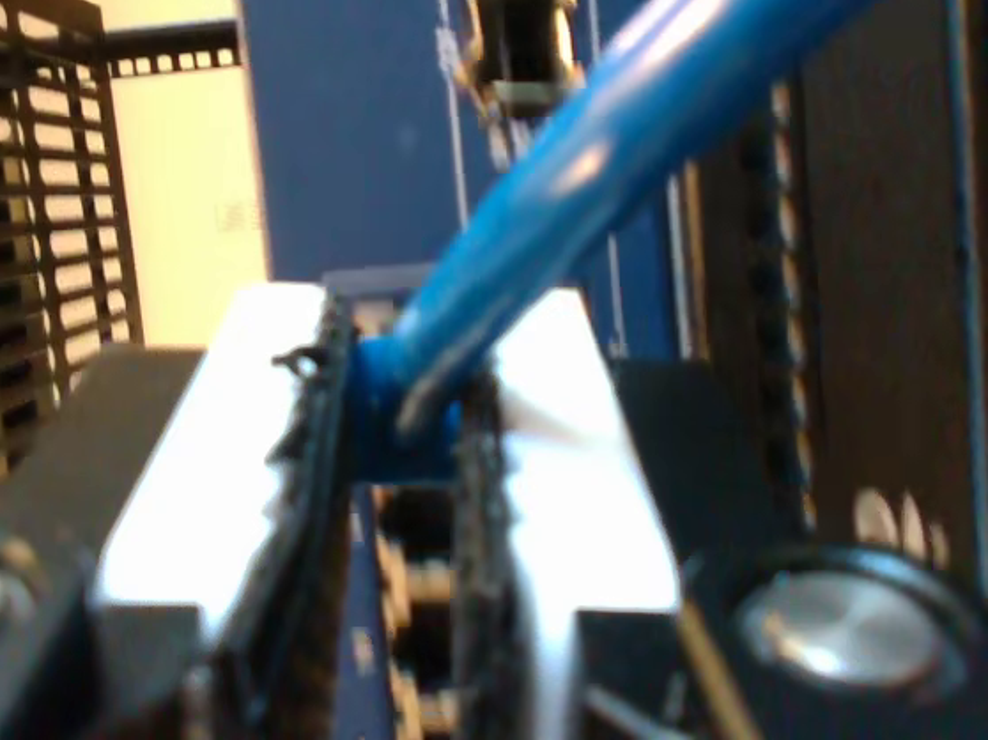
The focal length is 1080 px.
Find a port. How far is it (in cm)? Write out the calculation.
Pixel: (517, 71)
Edge pixels: (472, 40), (571, 32)
Size in the image = √((571 − 472)² + (40 − 32)²) = 99 px
Actual size ≈ 1.1 cm
Depth = focal length × actual size ÷ size in the image = 1080 × 1.1 ÷ 99 = 12.0 cm
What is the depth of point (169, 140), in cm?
211.9
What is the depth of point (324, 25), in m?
0.12
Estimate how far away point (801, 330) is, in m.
0.11
